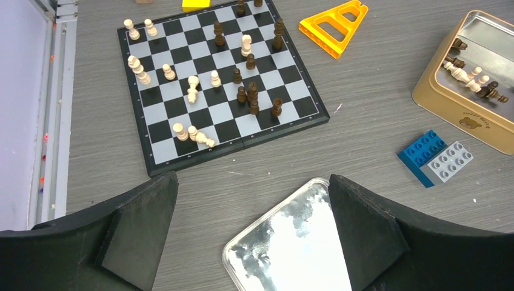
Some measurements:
Prompt: Right or left: which direction should I push the blue brick seen at (427,147) to close its gap with the photo's centre line?
a) right b) left
Response: b

Prompt: If the orange block seen at (333,16) and the blue brick seen at (427,147) were swept leftward together in the camera's view, which of the blue brick seen at (427,147) or the orange block seen at (333,16) would be at the back, liable to be bumped from behind?
a) the orange block b) the blue brick
Response: b

